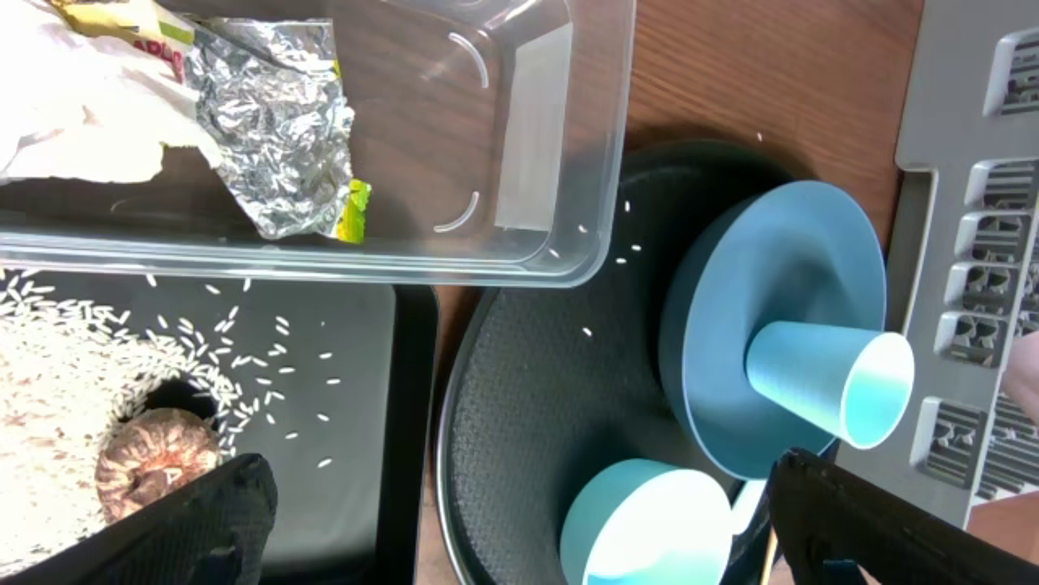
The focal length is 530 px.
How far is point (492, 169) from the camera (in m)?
0.283
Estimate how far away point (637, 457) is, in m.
0.364
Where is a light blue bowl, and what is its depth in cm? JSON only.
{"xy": [784, 260], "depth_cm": 39.5}
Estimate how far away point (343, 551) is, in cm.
27.8
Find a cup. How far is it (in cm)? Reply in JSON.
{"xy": [828, 371], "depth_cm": 32.8}
